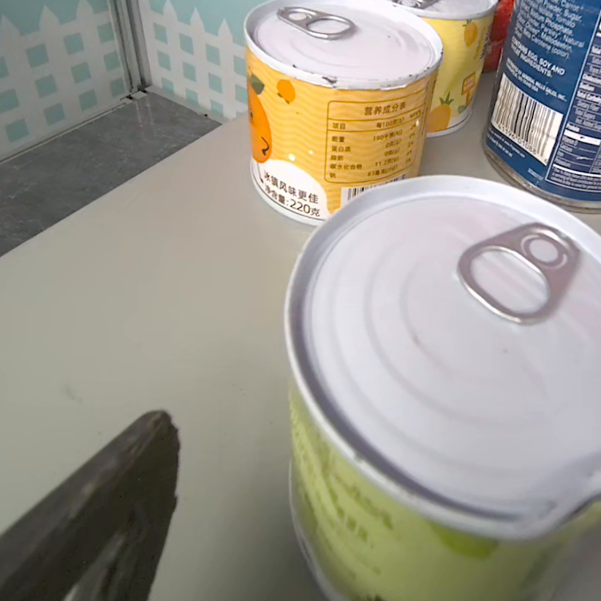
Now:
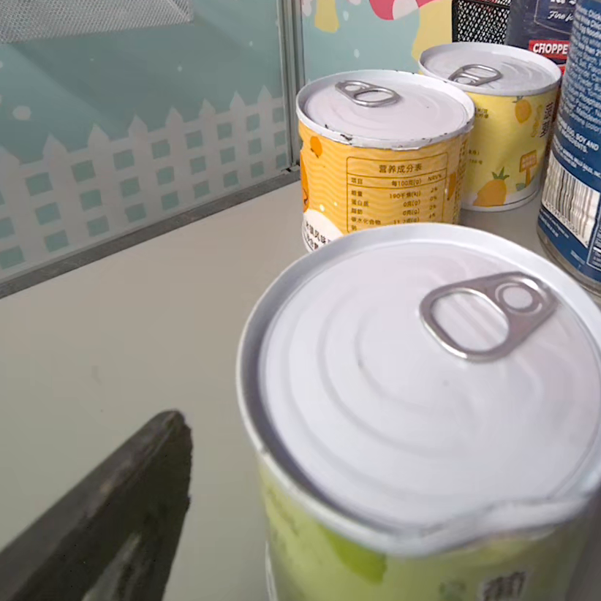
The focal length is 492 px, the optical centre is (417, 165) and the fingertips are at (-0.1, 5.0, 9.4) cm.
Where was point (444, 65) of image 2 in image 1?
out of view
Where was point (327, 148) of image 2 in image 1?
[303, 92]
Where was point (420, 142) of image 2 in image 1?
[407, 80]
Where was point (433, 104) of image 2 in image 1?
[393, 33]
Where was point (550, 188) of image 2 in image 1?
[503, 110]
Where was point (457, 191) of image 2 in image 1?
[426, 123]
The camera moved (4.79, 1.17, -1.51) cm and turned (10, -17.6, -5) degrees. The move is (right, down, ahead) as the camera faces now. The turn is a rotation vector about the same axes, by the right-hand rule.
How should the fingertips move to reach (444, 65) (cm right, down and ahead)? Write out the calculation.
Same point in image 1: out of view, so can't triangulate
Depth ≈ 25.9 cm
Right of the camera ≈ 1.4 cm
Down from the camera ≈ -4.9 cm
From the fingertips = (right, down, depth) - fingertips = (1.4, -4.9, 25.9) - (-0.1, 5.0, 9.4) = (1.5, -9.9, 16.5) cm
Between the fingers? no
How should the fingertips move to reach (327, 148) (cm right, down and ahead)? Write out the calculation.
Same point in image 1: (303, 92)
Lens distortion: small
Without the rotation = (303, 92) rotated by (-10, 17.6, 5) degrees = (460, 177)
Shift in x = 460 - 327 = 133 px
Pixels from centre = 460 - 417 = 43 px
Depth = (focal length · move right - pixels from centre · move ahead) / shift = (492 · 4.79 - 43 · (-1.51)) / 133 = (2356.68 - (-64.93)) / 133 = 2421.61 / 133 = 18.2 cm
Right of the camera = (x - centre x) · depth / focal length = (327 - 417) · 18.2 / 492 = -3.3 cm
Down from the camera = (y - centre y) · depth / focal length = (148 - 165) · 18.2 / 492 = -0.6 cm
From the fingertips = (right, down, depth) - fingertips = (-3.3, -0.6, 18.2) - (-0.1, 5.0, 9.4) = (-3.2, -5.6, 8.8) cm
Between the fingers? no
